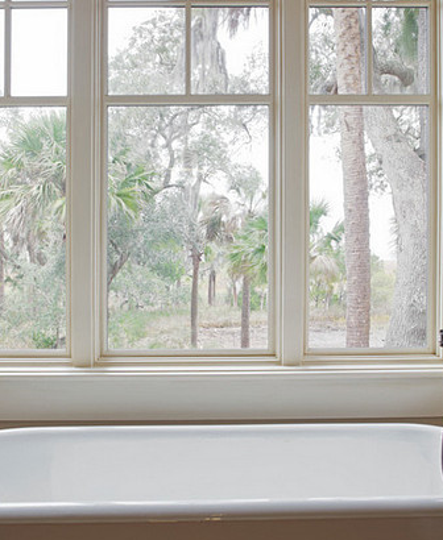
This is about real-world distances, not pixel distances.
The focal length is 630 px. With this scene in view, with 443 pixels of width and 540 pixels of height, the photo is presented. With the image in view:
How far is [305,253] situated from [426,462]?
819mm

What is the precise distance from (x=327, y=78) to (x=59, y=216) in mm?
1150

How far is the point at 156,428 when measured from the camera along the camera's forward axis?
208 cm

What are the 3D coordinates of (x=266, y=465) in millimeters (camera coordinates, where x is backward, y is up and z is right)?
(-2081, -627, 145)

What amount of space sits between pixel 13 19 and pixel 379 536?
84.4 inches

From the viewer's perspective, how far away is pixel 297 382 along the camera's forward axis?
7.41ft

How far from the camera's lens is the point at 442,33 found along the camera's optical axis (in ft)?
7.70

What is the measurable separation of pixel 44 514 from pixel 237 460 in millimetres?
813

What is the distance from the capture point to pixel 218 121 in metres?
2.39

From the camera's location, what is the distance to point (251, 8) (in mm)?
2380

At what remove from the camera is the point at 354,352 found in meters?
2.42

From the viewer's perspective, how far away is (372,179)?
242 cm

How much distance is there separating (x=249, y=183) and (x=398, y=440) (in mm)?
1043

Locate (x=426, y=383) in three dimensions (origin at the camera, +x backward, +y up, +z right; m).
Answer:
(-2.26, -0.40, 0.72)

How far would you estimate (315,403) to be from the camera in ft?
7.45

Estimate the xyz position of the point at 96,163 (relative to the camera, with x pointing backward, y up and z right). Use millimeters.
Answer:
(-2357, 402, -470)

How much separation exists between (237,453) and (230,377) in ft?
0.91

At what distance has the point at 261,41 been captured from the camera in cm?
239

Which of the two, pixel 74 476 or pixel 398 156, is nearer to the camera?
pixel 74 476

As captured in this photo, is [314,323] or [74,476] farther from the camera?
[314,323]
